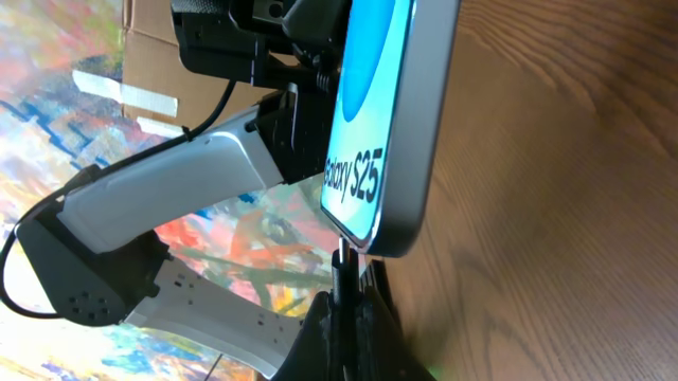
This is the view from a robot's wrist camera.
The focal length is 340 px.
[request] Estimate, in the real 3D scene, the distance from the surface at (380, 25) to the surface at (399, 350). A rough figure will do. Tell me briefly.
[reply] Measured in 3D, the distance from the surface at (380, 25) to the surface at (399, 350) is 6 cm.
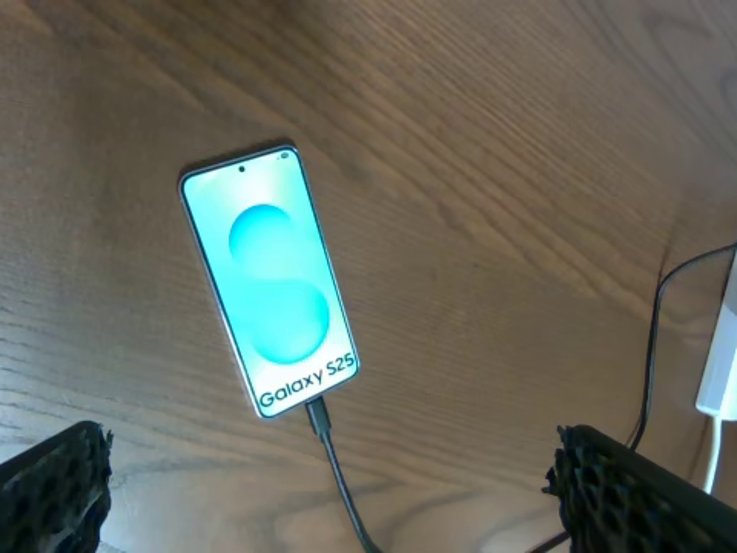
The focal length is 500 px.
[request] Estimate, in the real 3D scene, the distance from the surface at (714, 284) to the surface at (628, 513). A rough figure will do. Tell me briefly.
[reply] Measured in 3D, the distance from the surface at (714, 284) to the surface at (628, 513) is 59 cm.
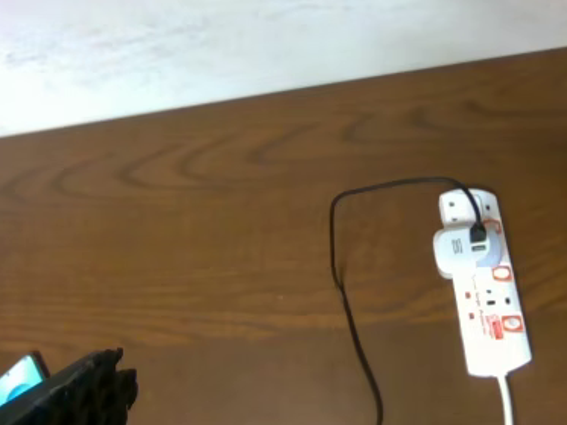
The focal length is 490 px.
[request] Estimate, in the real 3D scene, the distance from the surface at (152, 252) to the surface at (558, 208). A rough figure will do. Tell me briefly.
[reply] Measured in 3D, the distance from the surface at (152, 252) to the surface at (558, 208) is 51 cm.
